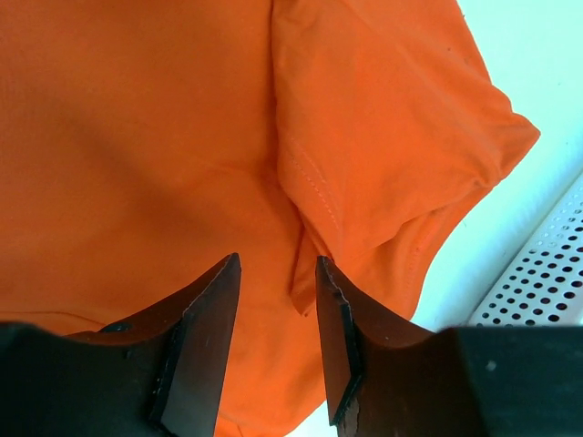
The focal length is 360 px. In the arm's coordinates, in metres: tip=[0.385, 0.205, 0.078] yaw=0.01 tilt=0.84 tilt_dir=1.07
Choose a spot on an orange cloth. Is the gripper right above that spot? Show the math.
Orange cloth: at (178, 134)
Where the gripper would land: (231, 237)
Offset right in the picture ≈ -0.026 m
Offset up in the picture ≈ 0.055 m
Picture right, in the arm's axes = (cos(yaw), sin(yaw)) = (cos(0.01), sin(0.01)) = (1.000, 0.010)
Picture up, in the arm's axes = (-sin(yaw), cos(yaw)) = (-0.010, 1.000)
Move = offset right × picture right + offset up × picture up = -0.026 × (1.000, 0.010) + 0.055 × (-0.010, 1.000) = (-0.027, 0.055) m
Goal = tip + move = (0.385, 0.205) + (-0.027, 0.055) = (0.358, 0.260) m
Distance to move = √((-0.027)² + 0.055²) = 0.061 m
Lined up (within 0.02 m)? 0.061 ≥ 0.02, so no
